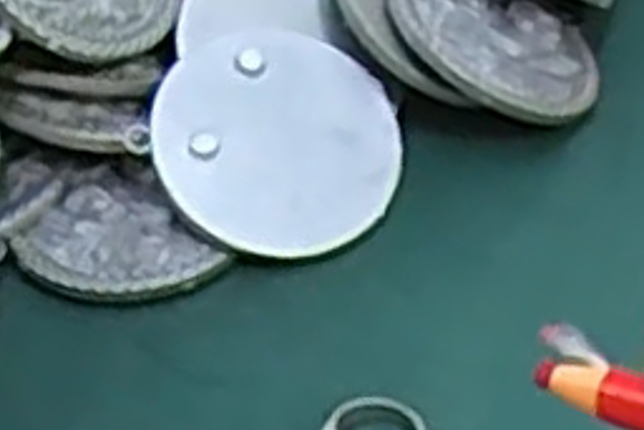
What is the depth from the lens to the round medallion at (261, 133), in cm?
46.1
